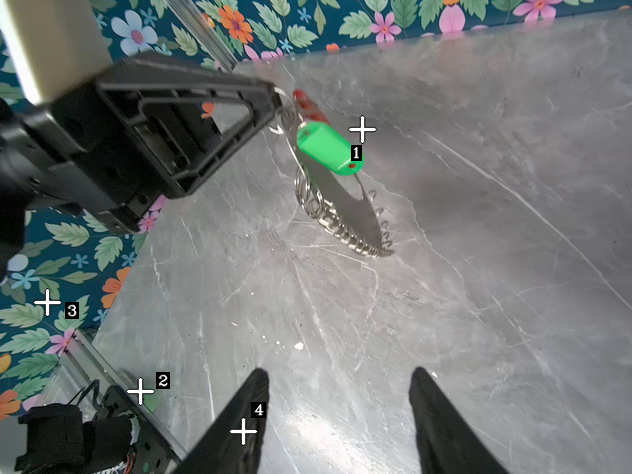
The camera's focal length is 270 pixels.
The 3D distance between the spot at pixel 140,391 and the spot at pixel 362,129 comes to 57.3 cm.
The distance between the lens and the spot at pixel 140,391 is 49.5 cm.
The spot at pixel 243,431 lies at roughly 7.5 cm from the camera.
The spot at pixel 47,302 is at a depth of 60.8 cm.
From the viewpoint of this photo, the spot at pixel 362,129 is 44.7 cm away.
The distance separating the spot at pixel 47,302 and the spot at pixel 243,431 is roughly 76.0 cm.
